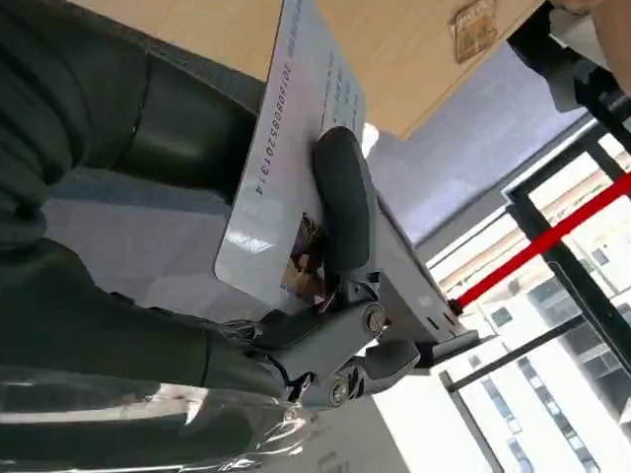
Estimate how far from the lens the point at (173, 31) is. 0.36 meters
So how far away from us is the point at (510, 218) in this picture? 3.42 meters
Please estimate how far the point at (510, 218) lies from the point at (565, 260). 0.56 meters
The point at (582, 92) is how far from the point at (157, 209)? 1.53 meters
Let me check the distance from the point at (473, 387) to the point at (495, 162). 1.96 meters
